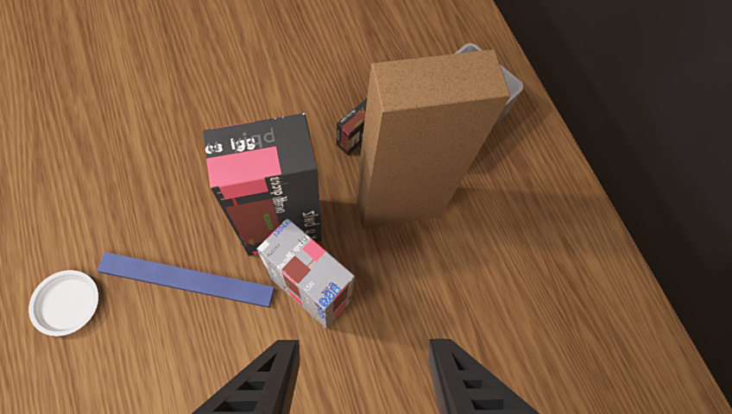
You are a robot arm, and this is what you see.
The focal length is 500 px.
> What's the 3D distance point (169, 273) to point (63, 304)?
10.1 cm
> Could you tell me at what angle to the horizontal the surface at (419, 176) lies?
90°
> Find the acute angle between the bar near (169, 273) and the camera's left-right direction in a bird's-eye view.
11°
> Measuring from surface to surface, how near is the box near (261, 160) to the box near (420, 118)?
4.4 cm
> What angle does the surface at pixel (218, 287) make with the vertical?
90°
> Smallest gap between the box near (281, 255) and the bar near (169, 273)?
0.5 cm
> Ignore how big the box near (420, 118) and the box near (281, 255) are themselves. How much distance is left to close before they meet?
6.5 cm
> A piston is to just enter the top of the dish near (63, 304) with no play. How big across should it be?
5.4 cm
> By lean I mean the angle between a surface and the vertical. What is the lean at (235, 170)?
90°
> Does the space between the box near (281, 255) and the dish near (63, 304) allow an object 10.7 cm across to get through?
yes
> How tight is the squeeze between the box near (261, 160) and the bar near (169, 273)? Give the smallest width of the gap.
2.7 cm
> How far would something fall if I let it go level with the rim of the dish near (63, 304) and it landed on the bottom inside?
0.8 cm
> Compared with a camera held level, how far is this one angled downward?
68°
